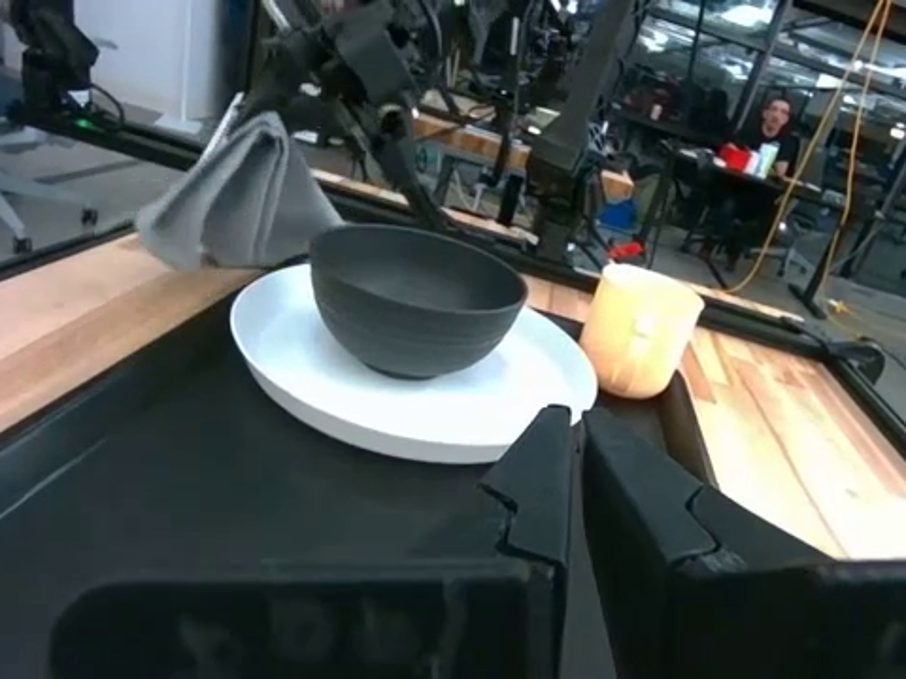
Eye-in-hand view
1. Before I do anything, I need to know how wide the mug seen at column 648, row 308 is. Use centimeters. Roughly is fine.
8
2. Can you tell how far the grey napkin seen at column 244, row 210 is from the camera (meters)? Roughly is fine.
0.48
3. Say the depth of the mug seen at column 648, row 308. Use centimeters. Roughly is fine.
47
